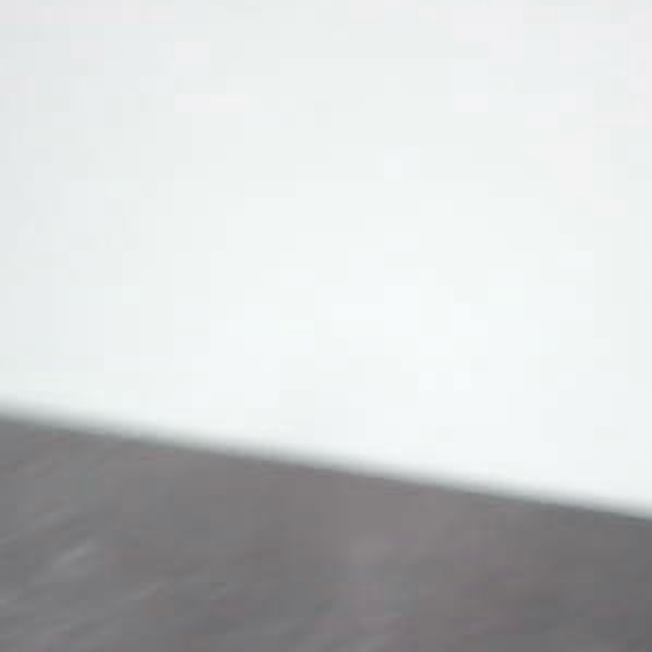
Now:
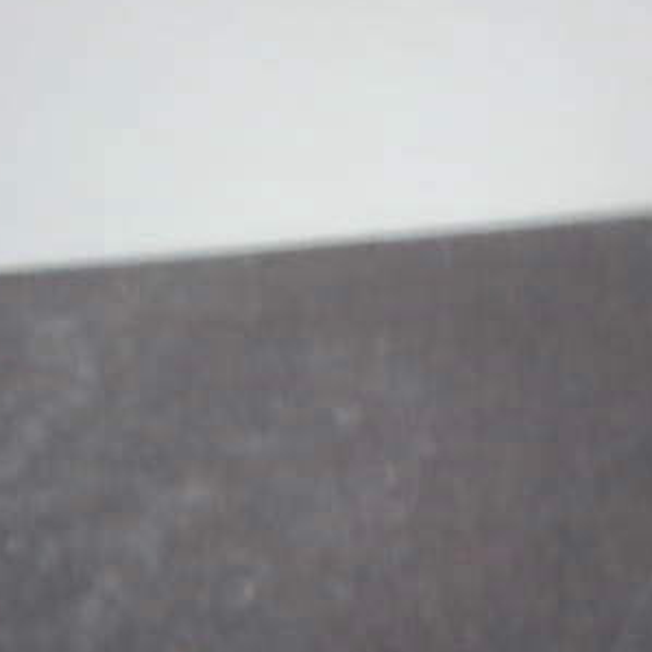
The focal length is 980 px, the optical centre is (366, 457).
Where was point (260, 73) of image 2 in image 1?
[581, 375]
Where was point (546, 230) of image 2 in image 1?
out of view
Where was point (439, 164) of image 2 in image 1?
out of view
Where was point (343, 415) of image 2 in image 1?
out of view
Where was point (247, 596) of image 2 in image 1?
out of view
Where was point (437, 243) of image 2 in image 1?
out of view
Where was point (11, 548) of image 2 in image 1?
out of view
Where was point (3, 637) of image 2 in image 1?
out of view
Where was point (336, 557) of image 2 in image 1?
out of view
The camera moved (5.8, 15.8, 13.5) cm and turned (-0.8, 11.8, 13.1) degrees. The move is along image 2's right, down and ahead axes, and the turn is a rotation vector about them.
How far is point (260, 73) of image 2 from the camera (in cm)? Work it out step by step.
Same point in image 1: (581, 375)
Lens distortion: small
Without the rotation = (581, 375) rotated by (0.8, -11.8, -13.1) degrees = (353, 340)
Disparity in y = 340 - 73 = 267 px
Pixels from centre = 340 - 457 = -117 px
Depth = (focal length * move down - pixels from centre * move ahead) / disparity = (980 * 15.8 - (-117) * 13.5) / 267 = (15484 - (-1579.5)) / 267 = 17063.5 / 267 = 63.9 cm
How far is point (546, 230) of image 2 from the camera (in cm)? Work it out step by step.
Same point in image 1: out of view, so can't triangulate
Depth by eye ~ 67.7 cm
